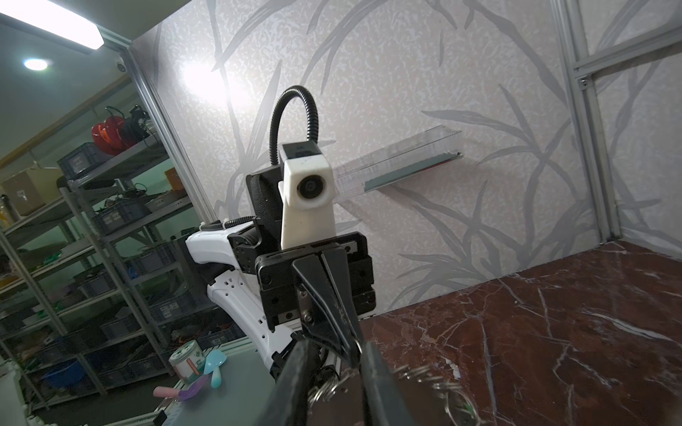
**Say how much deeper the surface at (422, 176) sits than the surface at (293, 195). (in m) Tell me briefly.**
0.496 m, approximately.

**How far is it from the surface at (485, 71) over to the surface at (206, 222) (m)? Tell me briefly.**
About 0.881 m.

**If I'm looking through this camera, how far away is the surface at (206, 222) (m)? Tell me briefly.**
Somewhere near 0.777 m.

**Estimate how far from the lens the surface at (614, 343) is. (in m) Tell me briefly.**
0.380 m.

